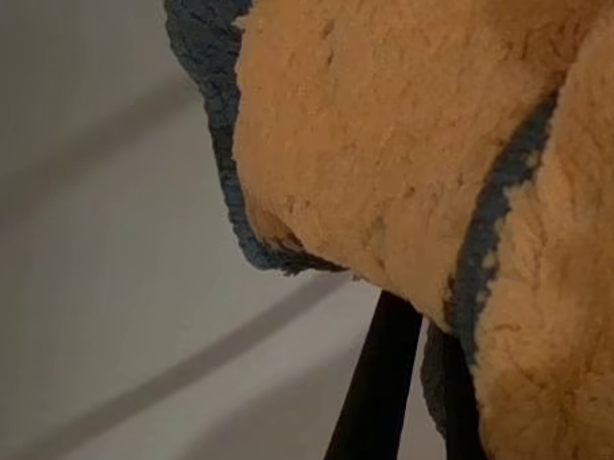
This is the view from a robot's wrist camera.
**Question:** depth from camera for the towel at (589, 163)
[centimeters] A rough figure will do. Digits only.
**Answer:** 7

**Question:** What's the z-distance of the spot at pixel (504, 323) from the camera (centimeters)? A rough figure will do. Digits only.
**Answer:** 8

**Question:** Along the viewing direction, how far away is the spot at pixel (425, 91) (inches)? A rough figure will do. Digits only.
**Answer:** 3

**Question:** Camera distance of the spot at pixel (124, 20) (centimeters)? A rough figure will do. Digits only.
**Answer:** 22

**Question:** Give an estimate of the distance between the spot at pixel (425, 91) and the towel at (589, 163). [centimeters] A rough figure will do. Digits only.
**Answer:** 2

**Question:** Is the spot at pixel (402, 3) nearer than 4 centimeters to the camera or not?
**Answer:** No.

